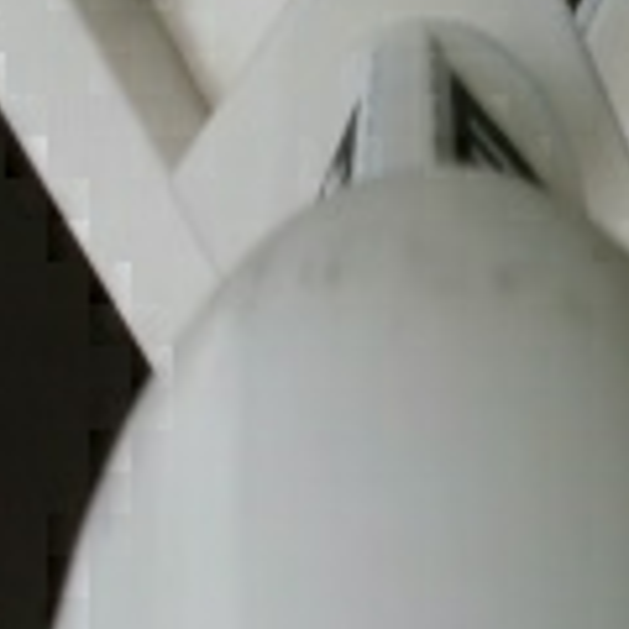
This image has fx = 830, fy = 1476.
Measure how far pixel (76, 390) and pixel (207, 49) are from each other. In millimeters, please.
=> About 69 millimeters.
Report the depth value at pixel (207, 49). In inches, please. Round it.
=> Its depth is about 7 inches.
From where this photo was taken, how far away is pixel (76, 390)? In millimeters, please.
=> About 216 millimeters from the camera.
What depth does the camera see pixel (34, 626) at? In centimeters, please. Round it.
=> Looks like 24 centimeters.
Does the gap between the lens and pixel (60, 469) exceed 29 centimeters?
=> Nope
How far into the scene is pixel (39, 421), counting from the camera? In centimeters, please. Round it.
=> Its depth is about 22 centimeters.
